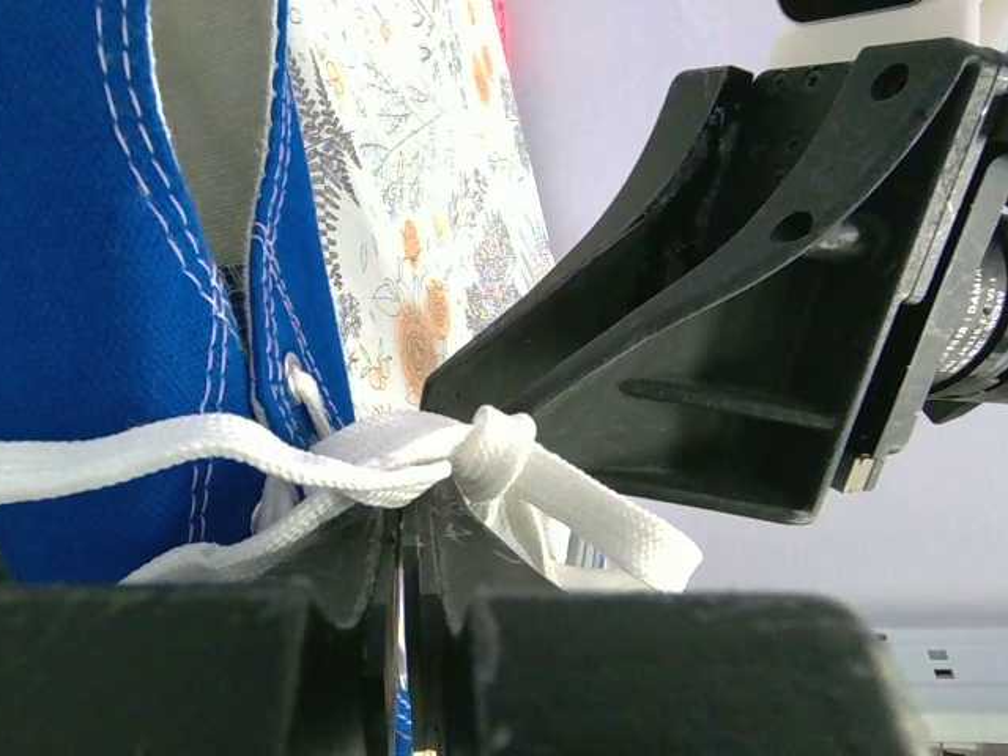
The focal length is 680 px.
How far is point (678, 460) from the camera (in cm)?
15.6
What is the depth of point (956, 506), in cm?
64.6
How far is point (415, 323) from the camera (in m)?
0.314
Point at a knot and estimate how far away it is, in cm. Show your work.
Location: (489, 460)
Edges: (465, 438), (522, 472)
Size in the image = √((522 − 465)² + (472 − 438)²) = 66 px
True size ≈ 1.2 cm
Distance from the camera = focal length × true size / size in the image = 680 × 1.2 / 66 = 12.4 cm
